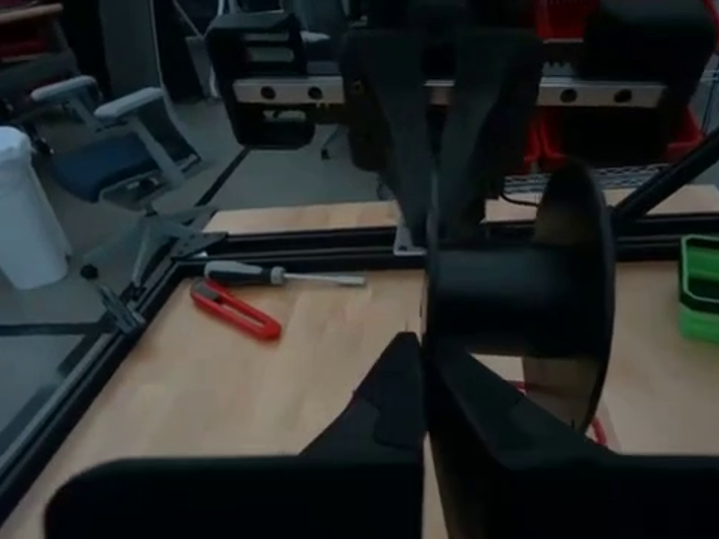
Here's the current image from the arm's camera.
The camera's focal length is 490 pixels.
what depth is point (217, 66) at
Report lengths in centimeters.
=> 19.6
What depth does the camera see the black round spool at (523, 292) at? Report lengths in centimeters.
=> 11.3
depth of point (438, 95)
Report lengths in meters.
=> 0.172
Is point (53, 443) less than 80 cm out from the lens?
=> yes
